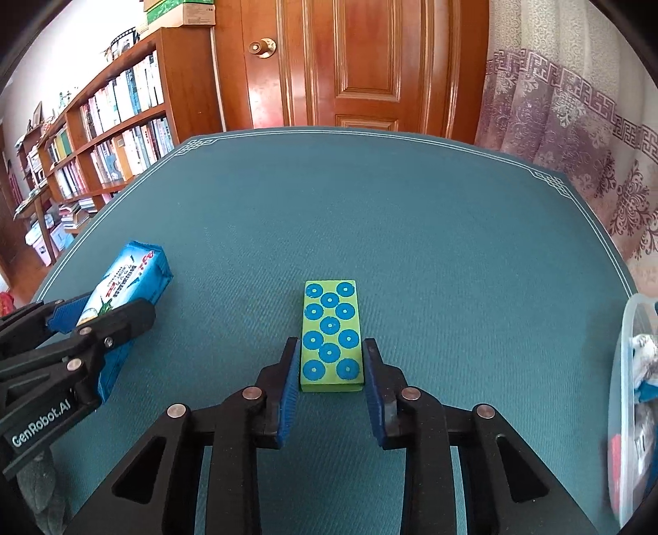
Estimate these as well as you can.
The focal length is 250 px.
- Which side of the blue packet at pixel (140, 272) would I tap, right or left as seen in the image, to move it closer to the green block at pixel (332, 361)?
= left
- If you trim the photo inward from its left edge, which gets cut off first, the blue packet at pixel (140, 272) or the green block at pixel (332, 361)?
= the blue packet
- Which way does the blue cloth at pixel (494, 288) travel if it's shoved outward, away from the photo's middle, left or right?
= right
